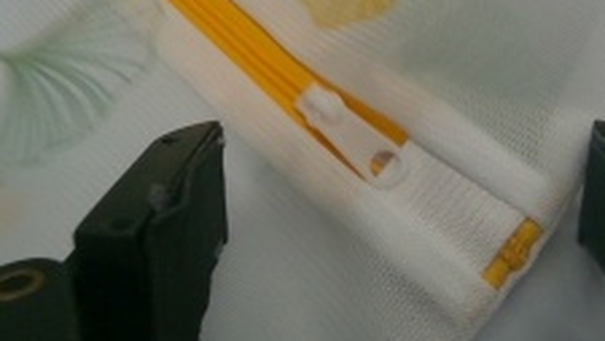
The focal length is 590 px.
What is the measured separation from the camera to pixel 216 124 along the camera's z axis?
94 millimetres

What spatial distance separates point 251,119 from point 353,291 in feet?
0.123

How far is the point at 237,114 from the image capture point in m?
0.112

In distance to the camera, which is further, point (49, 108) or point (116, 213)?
point (49, 108)

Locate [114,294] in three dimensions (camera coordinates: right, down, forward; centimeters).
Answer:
(-2.0, 1.3, 6.7)

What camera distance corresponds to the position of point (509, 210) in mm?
89

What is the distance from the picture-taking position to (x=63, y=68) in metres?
0.126

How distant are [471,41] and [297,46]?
0.034m

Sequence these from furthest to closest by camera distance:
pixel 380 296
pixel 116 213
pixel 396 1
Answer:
pixel 396 1 > pixel 380 296 > pixel 116 213

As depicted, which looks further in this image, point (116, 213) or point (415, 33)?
point (415, 33)

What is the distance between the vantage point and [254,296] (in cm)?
9.8

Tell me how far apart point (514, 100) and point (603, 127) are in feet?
0.054

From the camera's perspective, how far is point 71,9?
0.445 feet

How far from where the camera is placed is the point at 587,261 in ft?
0.298

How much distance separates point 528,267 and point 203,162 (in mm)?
52

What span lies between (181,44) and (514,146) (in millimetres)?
72

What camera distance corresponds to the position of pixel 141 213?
0.227 feet

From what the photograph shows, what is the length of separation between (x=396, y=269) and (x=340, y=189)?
0.055 feet

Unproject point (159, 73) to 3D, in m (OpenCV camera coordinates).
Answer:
(-0.029, -0.020, 0.122)

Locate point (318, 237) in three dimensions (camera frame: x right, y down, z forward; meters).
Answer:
(0.003, 0.011, 0.099)

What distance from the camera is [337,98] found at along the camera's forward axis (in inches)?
4.14

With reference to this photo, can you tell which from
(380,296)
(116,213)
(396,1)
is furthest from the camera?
(396,1)

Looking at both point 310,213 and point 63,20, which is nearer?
point 310,213
